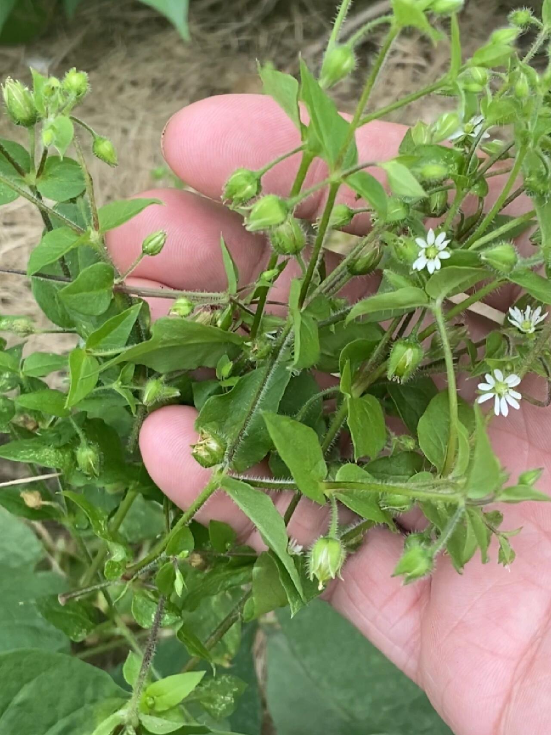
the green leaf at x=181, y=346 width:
10 mm.
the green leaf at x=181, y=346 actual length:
27 mm.
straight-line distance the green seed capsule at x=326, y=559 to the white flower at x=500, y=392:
54 mm.
